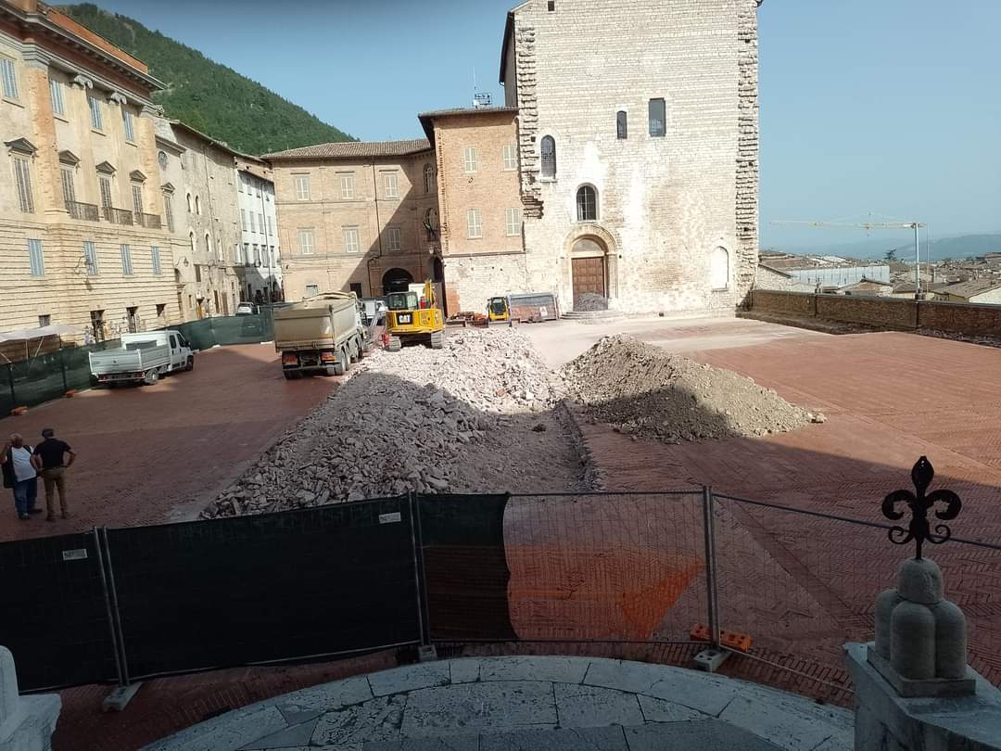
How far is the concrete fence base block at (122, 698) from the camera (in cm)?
552.7
